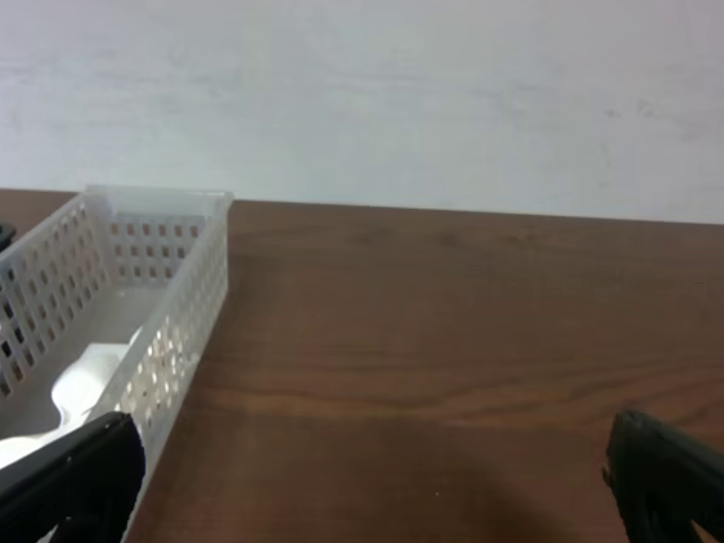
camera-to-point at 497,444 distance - 12 inches
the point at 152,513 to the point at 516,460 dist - 8 inches
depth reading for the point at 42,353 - 14 inches
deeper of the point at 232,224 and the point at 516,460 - the point at 232,224
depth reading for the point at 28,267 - 13 inches
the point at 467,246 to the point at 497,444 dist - 11 inches
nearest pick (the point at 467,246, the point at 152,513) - the point at 152,513
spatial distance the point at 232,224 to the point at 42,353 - 10 inches
